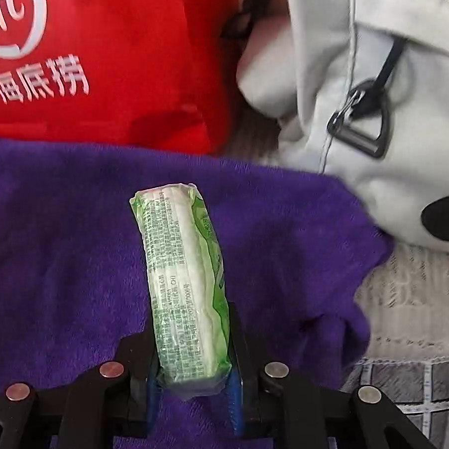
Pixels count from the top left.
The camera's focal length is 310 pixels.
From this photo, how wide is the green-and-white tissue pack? 0.024 m
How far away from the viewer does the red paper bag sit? 0.123 m
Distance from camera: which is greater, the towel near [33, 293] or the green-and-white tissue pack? the towel
